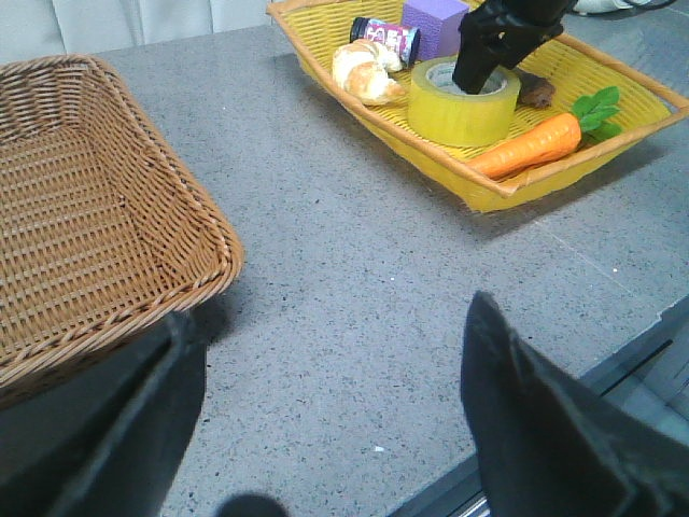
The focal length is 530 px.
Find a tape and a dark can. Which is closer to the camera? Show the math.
Tape: pixel (446, 115), depth ≈ 51.7 cm
Dark can: pixel (401, 38), depth ≈ 62.4 cm
Compare the depths: 51.7 < 62.4
Closer: tape
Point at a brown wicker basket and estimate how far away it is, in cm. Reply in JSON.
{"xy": [115, 241], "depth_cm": 40.1}
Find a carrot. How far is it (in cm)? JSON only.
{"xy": [553, 139], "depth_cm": 49.0}
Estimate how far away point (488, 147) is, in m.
0.54
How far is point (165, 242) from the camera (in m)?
0.38
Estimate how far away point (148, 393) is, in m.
0.08
